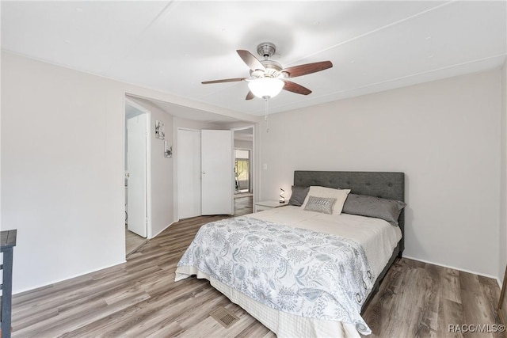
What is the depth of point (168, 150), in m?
4.457
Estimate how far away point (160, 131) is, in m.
3.975
